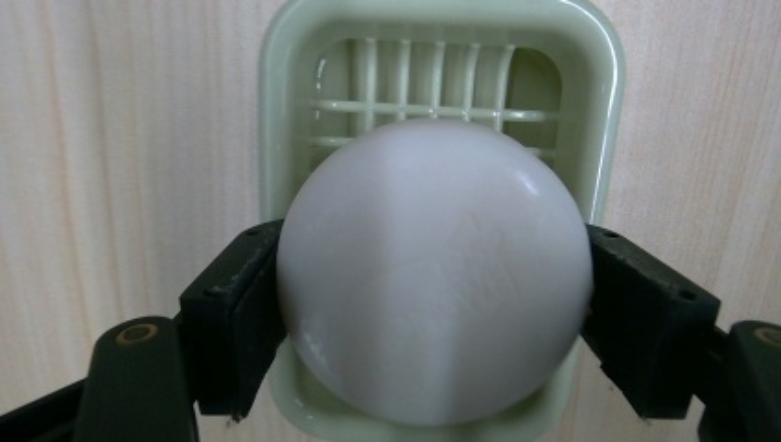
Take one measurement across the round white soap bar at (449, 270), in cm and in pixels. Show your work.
True size ≈ 5.8 cm
Edge pixels: (278, 284), (590, 260)
Size in pixels = sqrt((590 - 278)^2 + (284 - 260)^2) = 313 px
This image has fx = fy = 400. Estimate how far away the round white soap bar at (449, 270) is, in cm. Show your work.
Depth = focal length * true size / size in pixels = 400 * 5.8 / 313 = 7.4 cm
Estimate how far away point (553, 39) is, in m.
0.095
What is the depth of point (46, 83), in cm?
12.8
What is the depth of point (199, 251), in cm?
14.0
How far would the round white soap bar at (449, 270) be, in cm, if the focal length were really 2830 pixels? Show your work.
Depth = focal length * true size / size in pixels = 2830 * 5.8 / 313 = 52.4 cm
